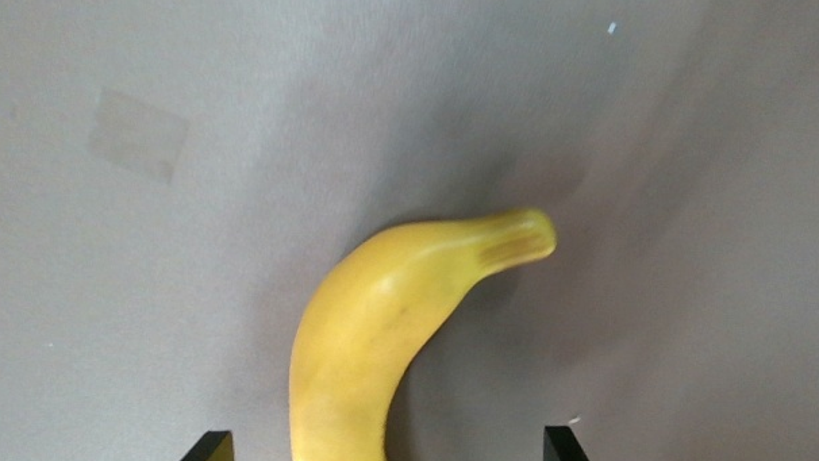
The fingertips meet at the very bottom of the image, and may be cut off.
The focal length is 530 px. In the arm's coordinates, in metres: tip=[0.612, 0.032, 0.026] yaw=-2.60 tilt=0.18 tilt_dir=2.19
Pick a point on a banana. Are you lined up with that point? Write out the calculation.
Banana: at (373, 373)
Where the gripper would land: (392, 430)
Offset right in the picture ≈ -0.004 m
Offset up in the picture ≈ 0.024 m
Picture right, in the arm's axes = (cos(yaw), sin(yaw)) = (cos(-2.60), sin(-2.60)) = (-0.857, -0.516)
Picture up, in the arm's axes = (-sin(yaw), cos(yaw)) = (0.516, -0.857)
Move = offset right × picture right + offset up × picture up = -0.004 × (-0.857, -0.516) + 0.024 × (0.516, -0.857) = (0.016, -0.019) m
Target = tip + move = (0.612, 0.032) + (0.016, -0.019) = (0.628, 0.013) m
Length of the move = √(0.016² + (-0.019)²) = 0.025 m
Lined up (within 0.02 m)? 0.025 ≥ 0.02, so no
